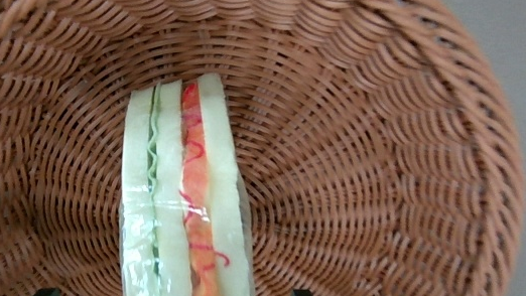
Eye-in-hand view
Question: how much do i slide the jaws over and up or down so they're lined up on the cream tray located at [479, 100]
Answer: I don't see a cream tray.

Question: How far is the basket located at [366, 126] laterally from where the fingertips are?
Answer: Estimate: 97 millimeters right.

Question: How big a vertical shift, in the tool frame, aims the gripper at the sandwich located at [185, 256]?
Answer: Offset is 21 millimeters up.

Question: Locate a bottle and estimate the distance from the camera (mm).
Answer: I don't see a bottle.

